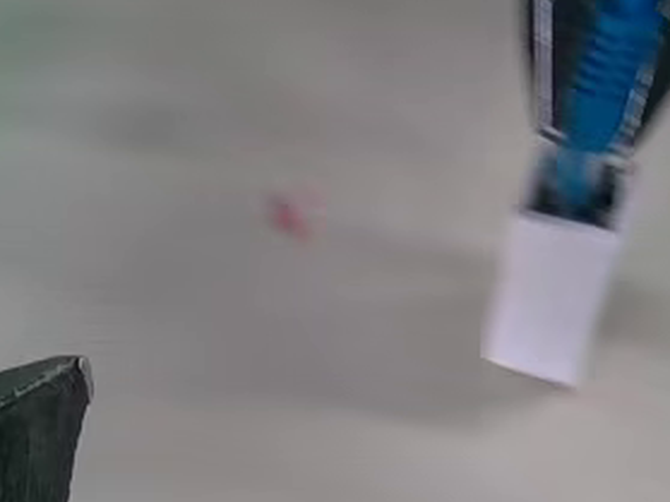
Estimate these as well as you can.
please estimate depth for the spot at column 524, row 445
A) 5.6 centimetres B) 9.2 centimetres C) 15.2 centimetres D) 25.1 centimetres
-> C) 15.2 centimetres
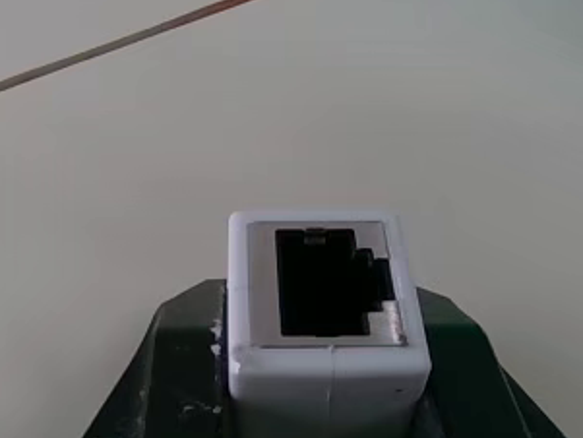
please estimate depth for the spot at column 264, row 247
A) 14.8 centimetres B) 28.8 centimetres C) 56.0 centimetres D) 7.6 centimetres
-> D) 7.6 centimetres
